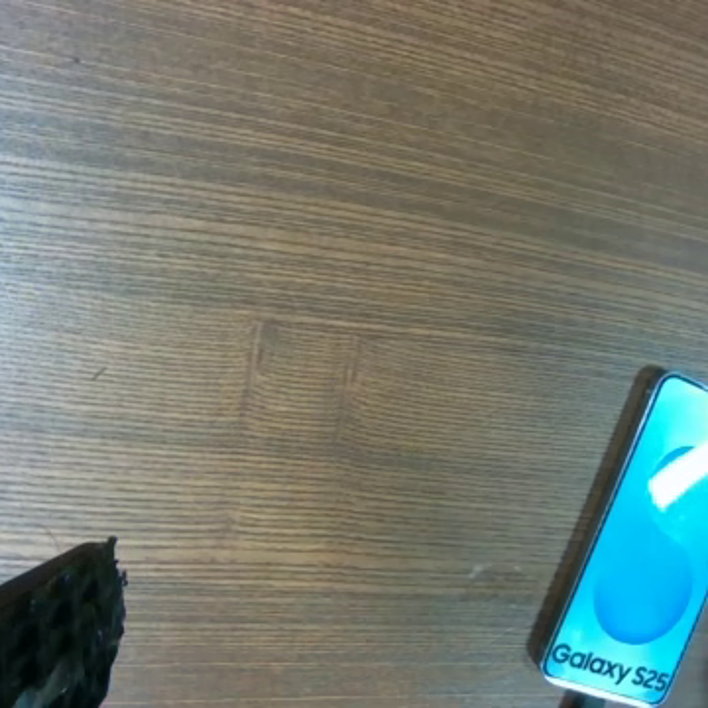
the phone at pixel column 697, row 445 fingertip range	0.227 m
